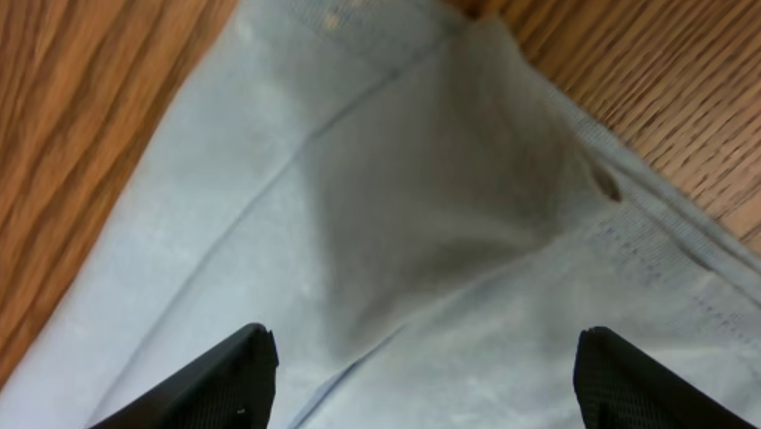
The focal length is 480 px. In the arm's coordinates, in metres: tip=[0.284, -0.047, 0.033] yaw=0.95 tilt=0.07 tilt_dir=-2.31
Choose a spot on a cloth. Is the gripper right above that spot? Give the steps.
Cloth: pixel (384, 204)
Where the gripper would land: (435, 239)
Error right in the picture ≈ -0.014 m
Error up in the picture ≈ 0.011 m
Picture right, in the arm's axes = (cos(yaw), sin(yaw)) = (cos(0.95), sin(0.95)) = (0.582, 0.813)
Picture up, in the arm's axes = (-sin(yaw), cos(yaw)) = (-0.813, 0.582)
Move = error right × picture right + error up × picture up = -0.014 × (0.582, 0.813) + 0.011 × (-0.813, 0.582) = (-0.017, -0.005) m
Target = tip + move = (0.284, -0.047) + (-0.017, -0.005) = (0.267, -0.052) m
Distance to move = √((-0.017)² + (-0.005)²) = 0.018 m
Lined up (within 0.02 m)? 0.018 < 0.02, so yes
